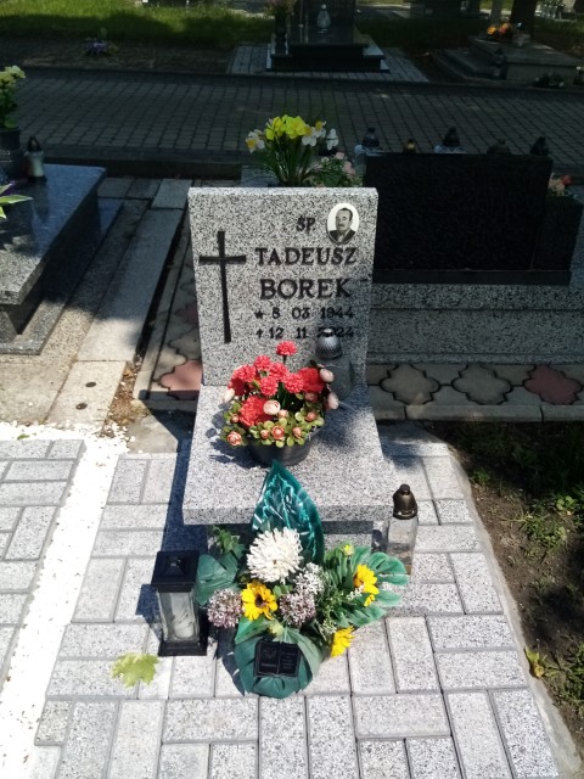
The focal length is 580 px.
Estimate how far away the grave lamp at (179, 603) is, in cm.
140.0
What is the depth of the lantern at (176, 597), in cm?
140.0
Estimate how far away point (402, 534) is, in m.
1.524
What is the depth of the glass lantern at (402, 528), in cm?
156.3
